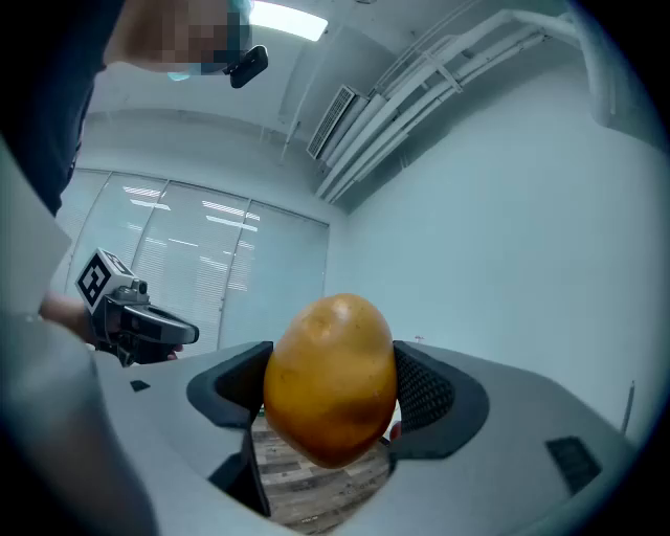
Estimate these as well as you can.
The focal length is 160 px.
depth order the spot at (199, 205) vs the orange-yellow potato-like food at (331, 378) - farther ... The spot at (199, 205)
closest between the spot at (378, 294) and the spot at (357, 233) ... The spot at (378, 294)
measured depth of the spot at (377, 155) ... 5.0 feet
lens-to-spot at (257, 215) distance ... 5.8 feet
